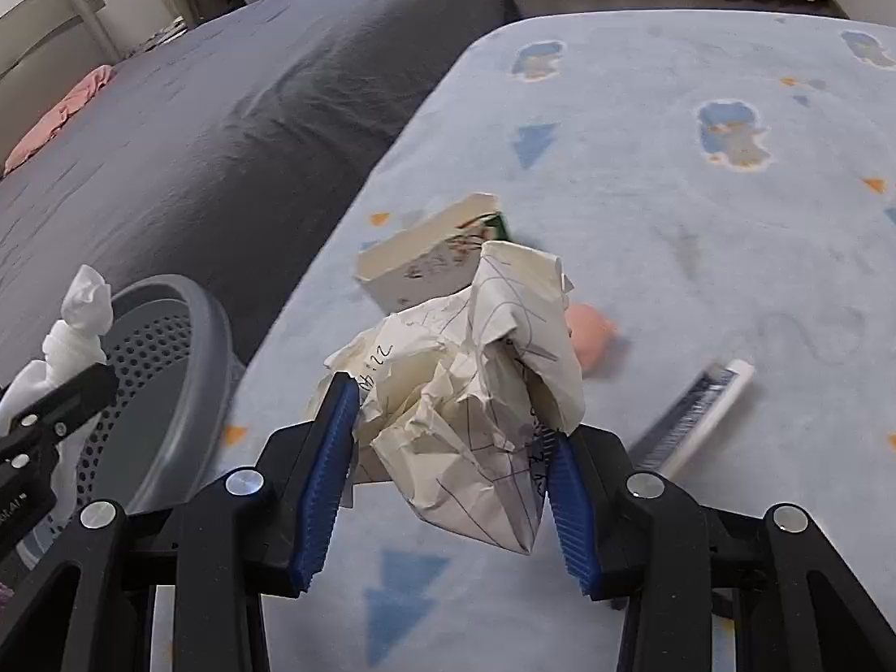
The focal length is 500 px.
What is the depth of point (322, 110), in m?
0.637
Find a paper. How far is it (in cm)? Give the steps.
Position in the image: (470, 382)
Endpoints: (409, 504), (511, 243)
Size in the image = √((511 - 409)² + (504 - 243)²) = 280 px
Physical size ≈ 6.6 cm
Depth = focal length × physical size / size in the image = 500 × 6.6 / 280 = 11.8 cm
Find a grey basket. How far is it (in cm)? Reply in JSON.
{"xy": [132, 433], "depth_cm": 42.1}
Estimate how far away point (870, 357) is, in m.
0.169
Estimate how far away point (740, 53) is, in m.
0.360
